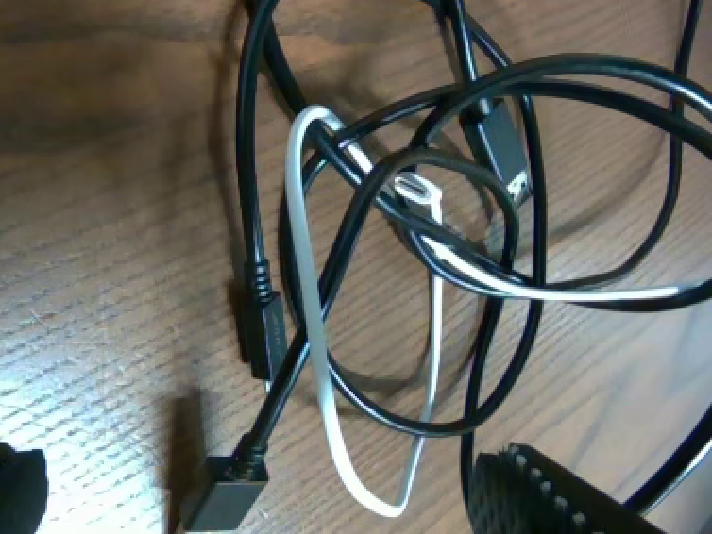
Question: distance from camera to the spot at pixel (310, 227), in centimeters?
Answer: Close to 16.9 cm.

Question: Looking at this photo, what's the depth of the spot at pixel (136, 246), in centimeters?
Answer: Estimated at 13.5 cm.

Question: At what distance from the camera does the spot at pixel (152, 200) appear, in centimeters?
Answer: Approximately 13.6 cm.

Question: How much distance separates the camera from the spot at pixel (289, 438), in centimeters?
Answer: Maybe 17.5 cm.

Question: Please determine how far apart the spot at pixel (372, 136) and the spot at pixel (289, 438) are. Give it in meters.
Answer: About 0.090 m apart.

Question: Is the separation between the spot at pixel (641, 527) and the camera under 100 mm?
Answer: Yes

